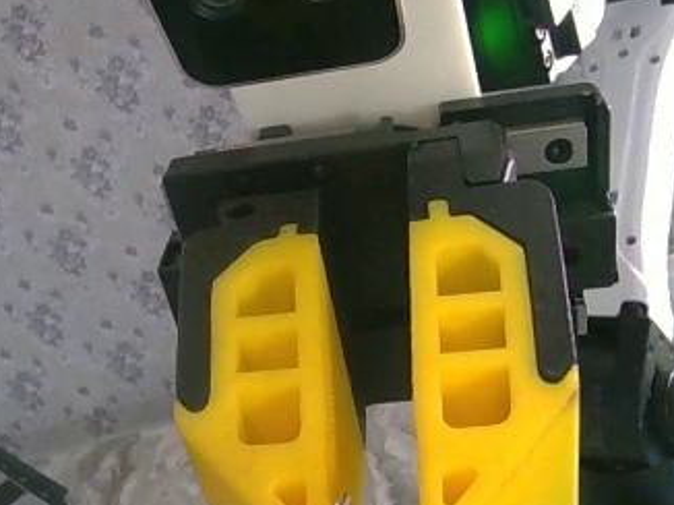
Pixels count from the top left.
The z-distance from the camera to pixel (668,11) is 45 centimeters.
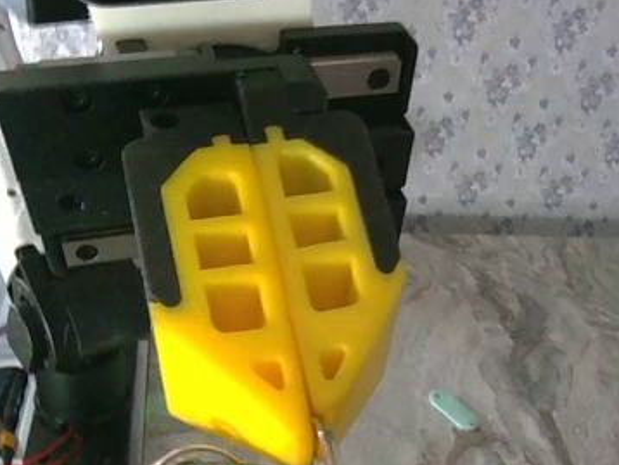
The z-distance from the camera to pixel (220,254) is 13 centimeters.
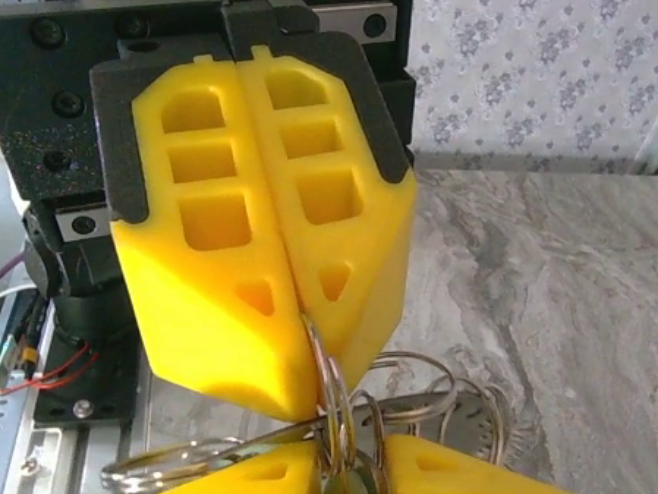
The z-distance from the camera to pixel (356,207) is 10 centimeters.
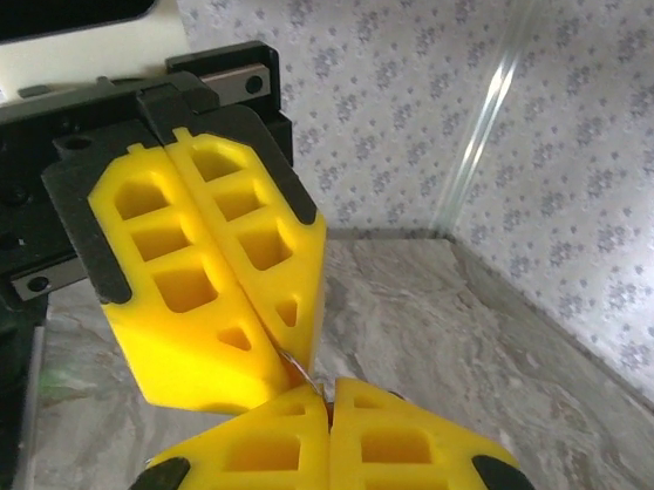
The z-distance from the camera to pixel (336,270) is 74 centimeters.
